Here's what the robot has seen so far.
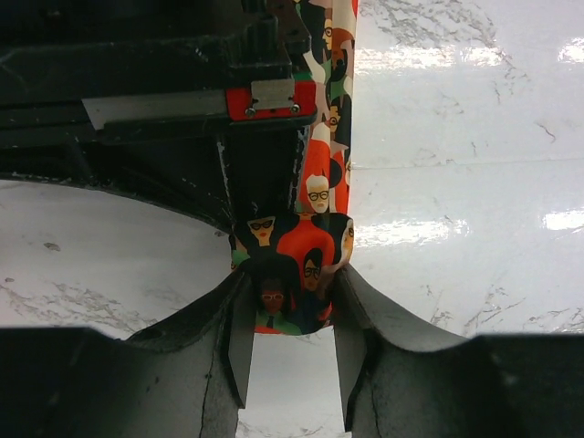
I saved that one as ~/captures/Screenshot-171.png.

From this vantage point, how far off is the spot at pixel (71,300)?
It's roughly 17.4 cm from the lens.

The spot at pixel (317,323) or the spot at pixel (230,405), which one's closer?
The nearer one is the spot at pixel (230,405).

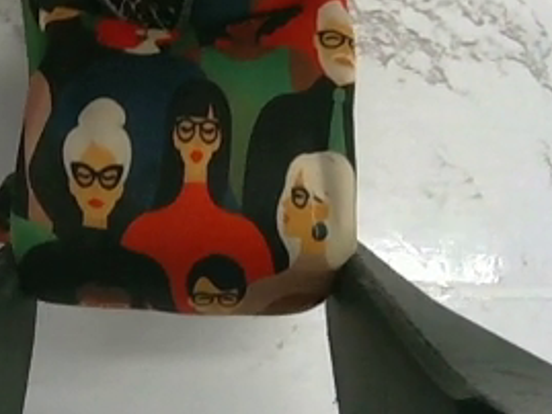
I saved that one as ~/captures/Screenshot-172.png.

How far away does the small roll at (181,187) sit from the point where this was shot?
Its depth is about 12.5 cm.

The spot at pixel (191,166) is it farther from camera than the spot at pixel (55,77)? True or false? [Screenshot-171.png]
True

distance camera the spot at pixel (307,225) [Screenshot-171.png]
That's 12.5 cm.

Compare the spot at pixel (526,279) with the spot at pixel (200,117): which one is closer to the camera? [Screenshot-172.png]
It's the spot at pixel (200,117).

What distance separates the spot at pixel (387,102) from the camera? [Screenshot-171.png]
16.2 cm or so.

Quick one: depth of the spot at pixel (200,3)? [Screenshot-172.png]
The camera is 12.9 cm from the spot at pixel (200,3).

